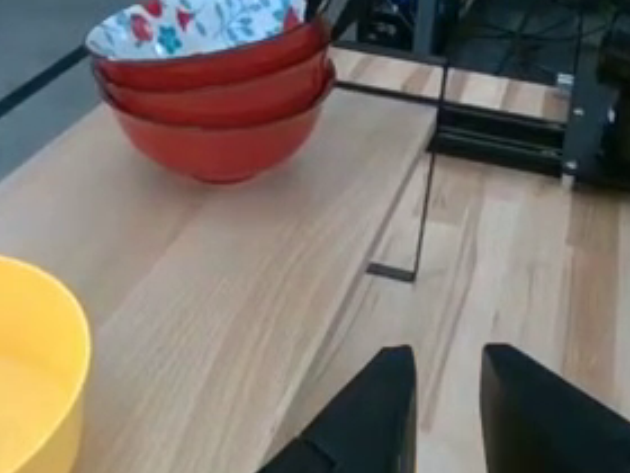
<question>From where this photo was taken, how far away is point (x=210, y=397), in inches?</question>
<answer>11.1</answer>
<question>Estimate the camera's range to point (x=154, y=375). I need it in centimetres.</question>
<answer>29.1</answer>
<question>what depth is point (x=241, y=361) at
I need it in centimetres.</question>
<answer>29.6</answer>
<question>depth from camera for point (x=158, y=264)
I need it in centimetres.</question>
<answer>34.3</answer>
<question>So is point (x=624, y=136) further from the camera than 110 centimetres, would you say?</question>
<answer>no</answer>
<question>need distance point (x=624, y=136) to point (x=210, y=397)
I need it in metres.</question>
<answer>0.503</answer>
